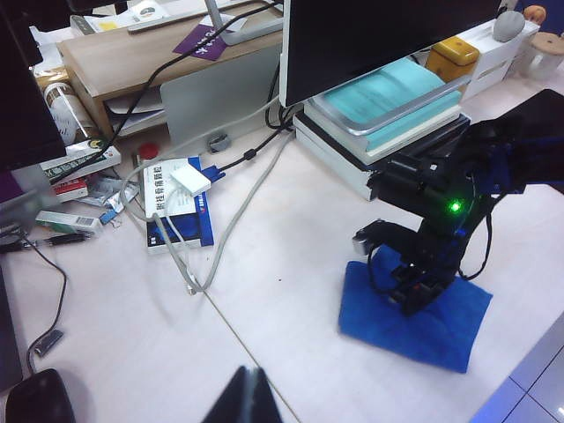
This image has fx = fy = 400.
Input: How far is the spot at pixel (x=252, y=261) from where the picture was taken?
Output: The camera is 61.6 centimetres from the spot at pixel (x=252, y=261).
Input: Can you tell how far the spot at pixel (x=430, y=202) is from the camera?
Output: About 44.0 centimetres from the camera.
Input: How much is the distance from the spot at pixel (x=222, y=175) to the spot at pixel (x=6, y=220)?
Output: Approximately 33.0 centimetres.
